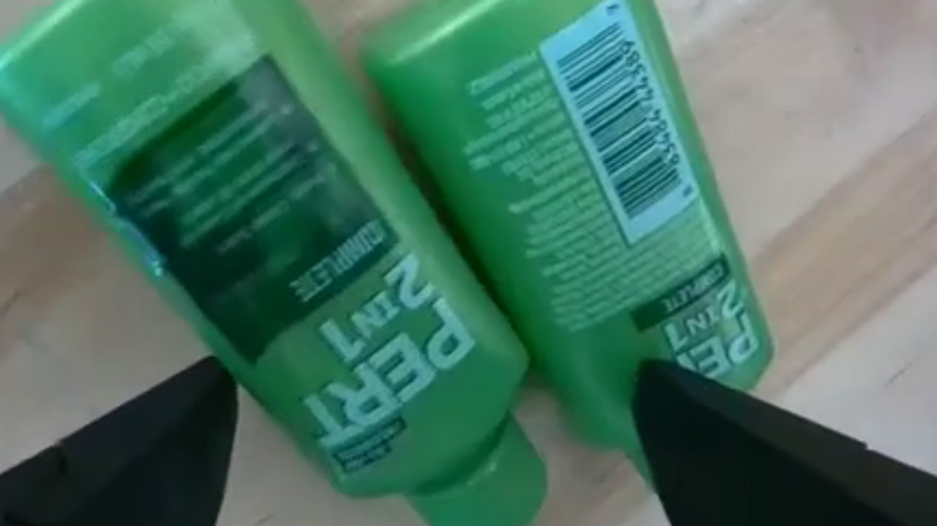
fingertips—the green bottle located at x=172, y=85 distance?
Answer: Roughly 6.1 centimeters.
